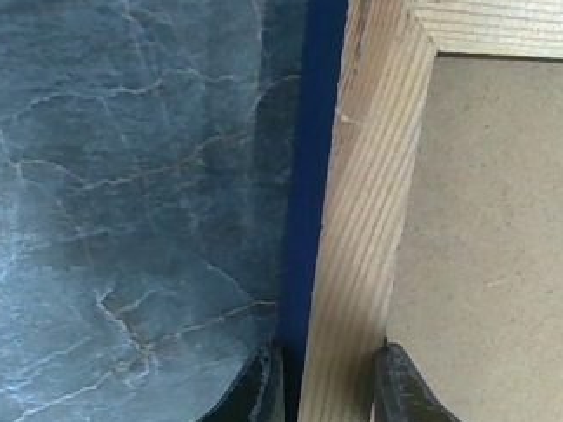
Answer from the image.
> How far is pixel column 536, row 410 from where the picture was taken?
Its depth is about 169 mm.
> how far is it pixel column 134, row 337 to pixel column 46, row 320
Approximately 16 mm.
> Given pixel column 134, row 337 and pixel column 332, row 410, return the one farther from the camera.
Pixel column 134, row 337, it's more distant.
> For this photo, is pixel column 249, row 254 or pixel column 176, row 4 closer to the camera?
It looks like pixel column 176, row 4 is nearer.
> please estimate depth for pixel column 46, row 320
Maybe 138 mm.
